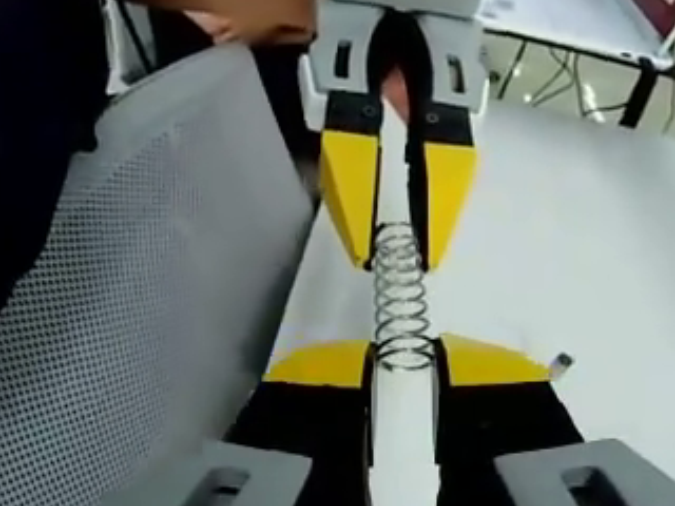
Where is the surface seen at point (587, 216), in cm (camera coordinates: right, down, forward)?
(27.2, -3.0, 43.7)

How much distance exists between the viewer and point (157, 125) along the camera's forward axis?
26.2cm

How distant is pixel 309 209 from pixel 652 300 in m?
0.349

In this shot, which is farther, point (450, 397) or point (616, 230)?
point (616, 230)

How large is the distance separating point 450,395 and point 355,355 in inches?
1.13

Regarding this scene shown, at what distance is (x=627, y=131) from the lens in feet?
1.851

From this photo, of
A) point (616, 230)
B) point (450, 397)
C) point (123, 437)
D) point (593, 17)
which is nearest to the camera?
point (450, 397)

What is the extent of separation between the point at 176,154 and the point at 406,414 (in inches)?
9.19

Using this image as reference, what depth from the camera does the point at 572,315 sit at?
0.353 m

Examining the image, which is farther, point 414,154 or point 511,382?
point 414,154

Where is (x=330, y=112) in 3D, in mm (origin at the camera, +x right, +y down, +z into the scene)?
(-3, -54, 168)

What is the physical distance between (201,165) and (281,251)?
111 mm

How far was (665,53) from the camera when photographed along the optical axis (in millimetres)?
391

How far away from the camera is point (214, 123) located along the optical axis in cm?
30.7

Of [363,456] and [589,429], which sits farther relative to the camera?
[589,429]

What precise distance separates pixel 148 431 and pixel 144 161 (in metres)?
0.166

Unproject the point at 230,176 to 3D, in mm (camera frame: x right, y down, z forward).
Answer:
(-83, -57, 335)

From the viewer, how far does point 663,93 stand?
2.318m

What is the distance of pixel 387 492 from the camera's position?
260mm

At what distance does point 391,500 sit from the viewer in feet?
0.840

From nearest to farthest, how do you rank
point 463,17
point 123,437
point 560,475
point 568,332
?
point 560,475 → point 463,17 → point 123,437 → point 568,332

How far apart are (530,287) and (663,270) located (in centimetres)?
17.0

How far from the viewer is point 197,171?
0.302 metres
